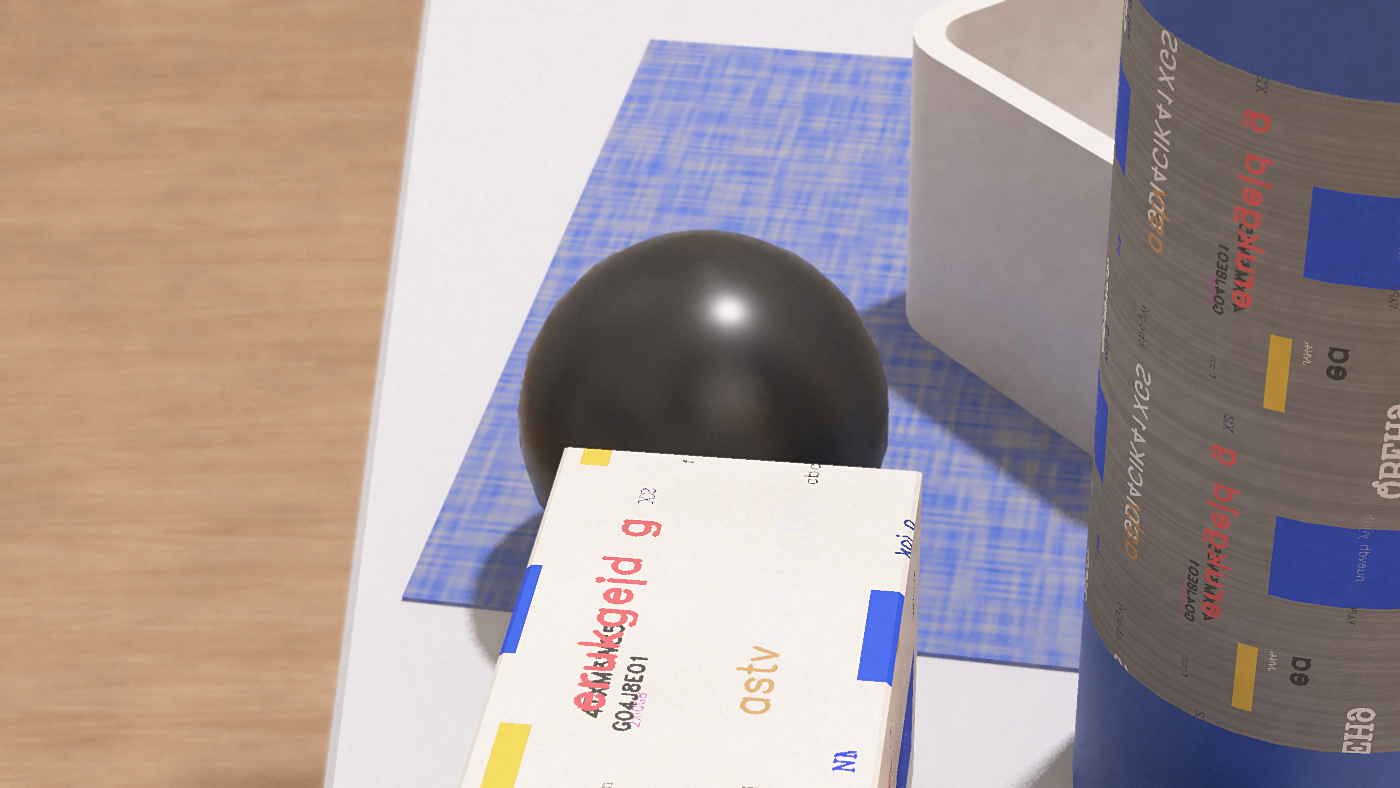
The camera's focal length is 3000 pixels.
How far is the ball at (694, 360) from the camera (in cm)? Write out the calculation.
True size ≈ 6.2 cm
Opposite edges: (522, 382), (871, 338)
Apparent size = √((871 − 522)² + (382 − 338)²) = 352 px
Distance from the camera = focal length × true size / apparent size = 3000 × 6.2 / 352 = 52.8 cm
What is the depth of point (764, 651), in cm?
43.7
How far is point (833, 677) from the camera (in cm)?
43.2
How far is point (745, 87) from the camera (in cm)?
71.4
